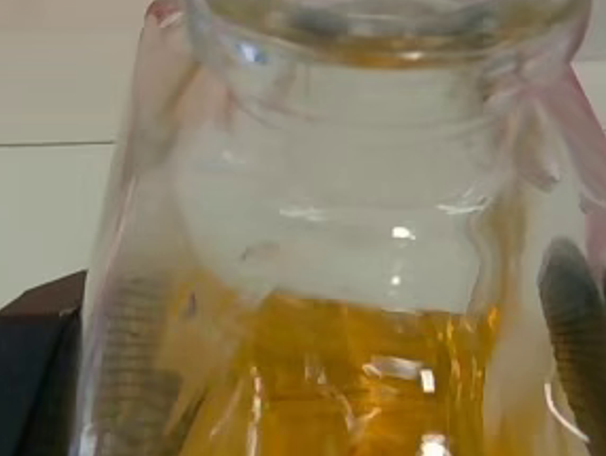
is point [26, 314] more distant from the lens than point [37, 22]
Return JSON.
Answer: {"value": false}
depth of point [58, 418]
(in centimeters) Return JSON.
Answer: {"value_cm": 6.7}
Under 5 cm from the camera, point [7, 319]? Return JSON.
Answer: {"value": false}
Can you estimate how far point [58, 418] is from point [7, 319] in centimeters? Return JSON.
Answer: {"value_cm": 1.0}
